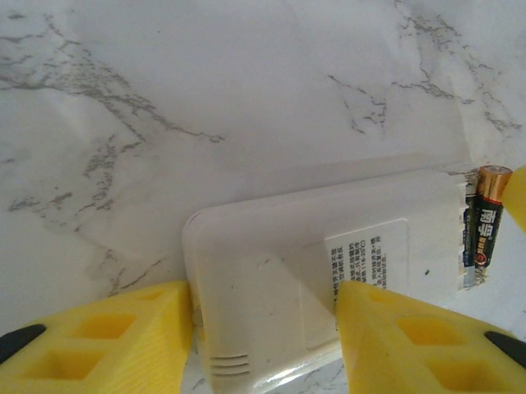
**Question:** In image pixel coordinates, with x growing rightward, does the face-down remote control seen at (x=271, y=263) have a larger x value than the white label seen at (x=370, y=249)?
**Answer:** no

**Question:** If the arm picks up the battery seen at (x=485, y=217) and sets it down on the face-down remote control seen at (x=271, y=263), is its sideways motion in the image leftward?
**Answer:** yes

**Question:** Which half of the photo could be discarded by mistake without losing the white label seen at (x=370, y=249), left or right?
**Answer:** left

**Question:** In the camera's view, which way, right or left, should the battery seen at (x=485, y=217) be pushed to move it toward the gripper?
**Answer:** left

